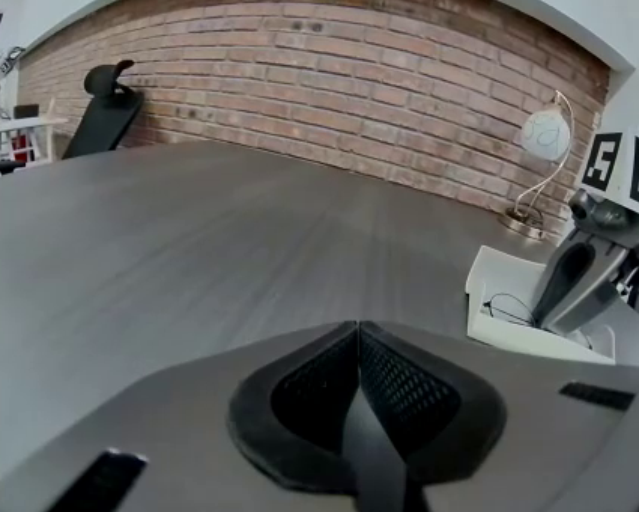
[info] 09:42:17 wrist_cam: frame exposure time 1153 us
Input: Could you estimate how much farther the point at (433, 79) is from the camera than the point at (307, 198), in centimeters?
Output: 8.6 centimetres
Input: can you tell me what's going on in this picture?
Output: it's a wide-angle gripper view of a grey tabletop by a brick wall, with a lamp, a white container, a second gripper and a black chair in the background.
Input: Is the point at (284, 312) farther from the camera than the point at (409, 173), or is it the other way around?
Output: the point at (409, 173)
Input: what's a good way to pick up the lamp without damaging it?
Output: hold it by its sturdy round base and keep it upright, so you don't squeeze the shade or bend the thin stem.
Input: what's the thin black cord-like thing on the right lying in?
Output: it's lying in the white tray, next to the other gripper.
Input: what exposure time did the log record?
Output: the log recorded an exposure time of 1153 us.
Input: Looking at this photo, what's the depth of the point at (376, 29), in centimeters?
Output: 46.4 centimetres
